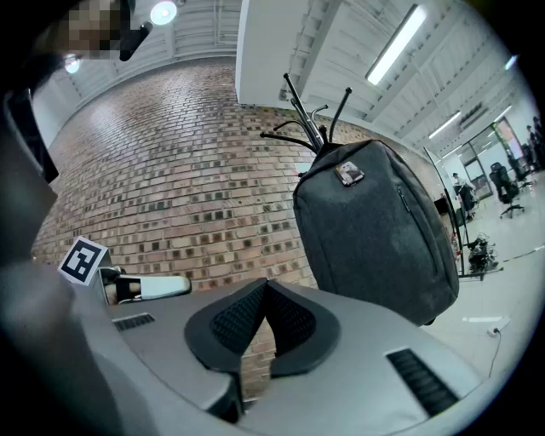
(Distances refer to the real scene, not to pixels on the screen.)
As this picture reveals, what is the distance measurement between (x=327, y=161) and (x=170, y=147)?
1050mm

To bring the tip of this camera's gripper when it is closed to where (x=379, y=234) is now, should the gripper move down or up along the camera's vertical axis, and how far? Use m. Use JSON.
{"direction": "up", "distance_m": 0.025}

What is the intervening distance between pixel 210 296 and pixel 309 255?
0.225m

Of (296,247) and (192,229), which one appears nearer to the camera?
(192,229)

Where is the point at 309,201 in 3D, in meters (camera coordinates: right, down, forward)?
(0.084, -0.032, 0.265)

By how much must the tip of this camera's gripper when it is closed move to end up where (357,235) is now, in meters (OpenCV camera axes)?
(0.146, -0.023, 0.075)

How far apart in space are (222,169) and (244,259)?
568mm

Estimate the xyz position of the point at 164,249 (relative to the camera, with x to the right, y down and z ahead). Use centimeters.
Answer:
(-57.4, 17.8, 57.5)

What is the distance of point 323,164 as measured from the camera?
279 millimetres

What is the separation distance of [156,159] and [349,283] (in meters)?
1.184

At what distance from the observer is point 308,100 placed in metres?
1.287

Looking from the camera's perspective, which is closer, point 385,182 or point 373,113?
point 385,182

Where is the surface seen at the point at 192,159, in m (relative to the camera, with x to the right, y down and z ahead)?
(-0.520, -0.383, 0.748)

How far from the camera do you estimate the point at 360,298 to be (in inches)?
6.06

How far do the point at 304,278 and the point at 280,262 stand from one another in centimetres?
17.3

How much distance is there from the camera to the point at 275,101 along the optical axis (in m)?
1.068

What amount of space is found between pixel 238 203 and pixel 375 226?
0.672 m

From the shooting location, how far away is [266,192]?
2.598 ft

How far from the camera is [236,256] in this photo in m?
0.651

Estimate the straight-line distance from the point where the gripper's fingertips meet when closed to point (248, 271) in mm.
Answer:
596

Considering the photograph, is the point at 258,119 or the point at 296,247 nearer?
the point at 296,247

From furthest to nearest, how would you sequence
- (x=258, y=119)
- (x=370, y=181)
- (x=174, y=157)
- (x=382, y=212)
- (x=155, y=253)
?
1. (x=258, y=119)
2. (x=174, y=157)
3. (x=155, y=253)
4. (x=370, y=181)
5. (x=382, y=212)

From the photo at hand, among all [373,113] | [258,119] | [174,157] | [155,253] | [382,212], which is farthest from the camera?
[373,113]

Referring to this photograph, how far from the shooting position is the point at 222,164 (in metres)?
0.784

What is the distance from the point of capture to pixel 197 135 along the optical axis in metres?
0.807

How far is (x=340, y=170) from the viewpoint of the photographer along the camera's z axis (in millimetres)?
247

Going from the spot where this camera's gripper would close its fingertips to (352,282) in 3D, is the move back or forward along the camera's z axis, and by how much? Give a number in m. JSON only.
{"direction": "forward", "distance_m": 0.064}
